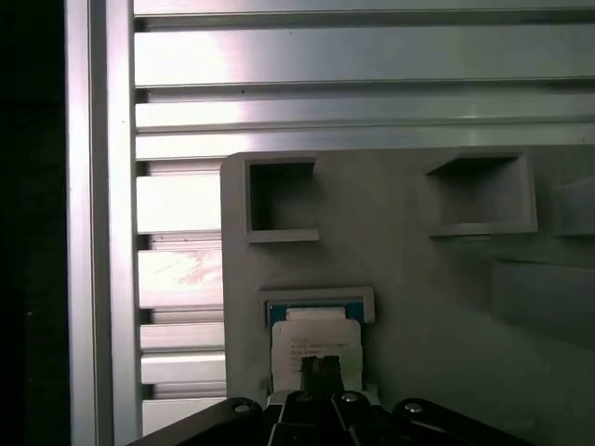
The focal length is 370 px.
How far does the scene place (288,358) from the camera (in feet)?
0.572

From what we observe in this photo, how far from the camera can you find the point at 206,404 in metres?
0.194

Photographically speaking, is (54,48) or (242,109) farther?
(54,48)

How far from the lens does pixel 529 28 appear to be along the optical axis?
20.5cm

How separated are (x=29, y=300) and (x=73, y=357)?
1.047m

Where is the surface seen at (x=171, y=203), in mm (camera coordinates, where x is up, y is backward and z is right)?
(13, -198, -67)

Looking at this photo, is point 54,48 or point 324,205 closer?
point 324,205

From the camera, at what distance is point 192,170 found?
7.92 inches

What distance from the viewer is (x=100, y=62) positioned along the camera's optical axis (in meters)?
0.199

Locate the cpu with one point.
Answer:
(317,336)

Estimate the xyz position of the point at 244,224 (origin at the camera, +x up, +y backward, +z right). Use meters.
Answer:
(0.002, -0.153, -0.021)

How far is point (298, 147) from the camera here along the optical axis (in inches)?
7.92

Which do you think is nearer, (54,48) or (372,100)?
(372,100)

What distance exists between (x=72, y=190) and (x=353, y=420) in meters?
0.181

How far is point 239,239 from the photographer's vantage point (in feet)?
0.630

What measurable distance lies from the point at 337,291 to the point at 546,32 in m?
0.187

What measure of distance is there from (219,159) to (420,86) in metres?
0.118

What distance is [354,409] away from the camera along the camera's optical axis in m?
0.109
